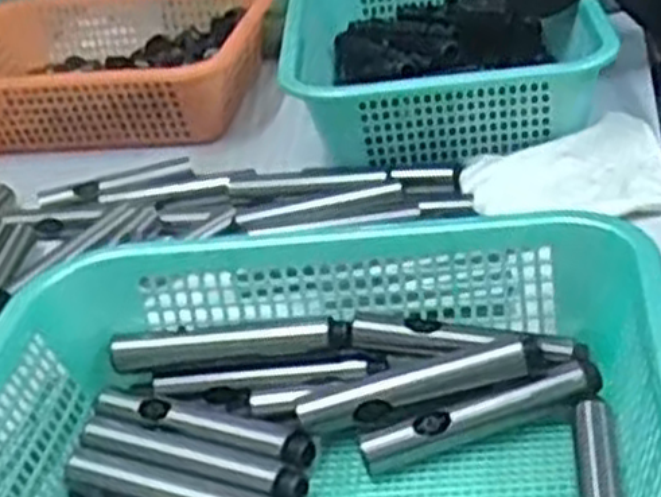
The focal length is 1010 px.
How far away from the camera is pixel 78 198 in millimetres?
974

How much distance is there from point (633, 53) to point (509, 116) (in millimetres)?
247

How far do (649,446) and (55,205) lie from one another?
63.7cm

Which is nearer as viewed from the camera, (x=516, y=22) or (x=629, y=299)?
(x=629, y=299)

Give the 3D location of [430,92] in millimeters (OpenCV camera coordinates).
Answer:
(85, -131, 870)

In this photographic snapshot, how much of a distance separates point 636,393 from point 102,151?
0.688m

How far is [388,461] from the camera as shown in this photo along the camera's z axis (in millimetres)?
584

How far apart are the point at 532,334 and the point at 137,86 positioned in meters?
0.532

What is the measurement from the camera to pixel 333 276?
664mm

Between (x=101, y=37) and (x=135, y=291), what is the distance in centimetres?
62.6

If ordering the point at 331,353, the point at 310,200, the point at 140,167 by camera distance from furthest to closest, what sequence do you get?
the point at 140,167, the point at 310,200, the point at 331,353

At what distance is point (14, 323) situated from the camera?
2.049 ft

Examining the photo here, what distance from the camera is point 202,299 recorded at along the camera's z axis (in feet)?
2.225

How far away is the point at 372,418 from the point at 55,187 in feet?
1.636

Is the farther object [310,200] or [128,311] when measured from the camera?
[310,200]

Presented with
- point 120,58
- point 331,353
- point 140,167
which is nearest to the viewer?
point 331,353

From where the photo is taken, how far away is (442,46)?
1027mm

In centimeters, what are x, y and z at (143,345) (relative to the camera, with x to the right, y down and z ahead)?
(-11.9, 6.4, 67.7)

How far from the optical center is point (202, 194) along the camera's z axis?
3.040 ft

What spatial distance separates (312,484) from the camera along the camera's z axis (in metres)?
0.593

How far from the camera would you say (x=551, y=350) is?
0.630m

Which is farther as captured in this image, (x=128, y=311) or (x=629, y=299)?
(x=128, y=311)

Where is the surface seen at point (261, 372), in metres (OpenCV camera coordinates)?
(-0.043, 0.080, 0.662)
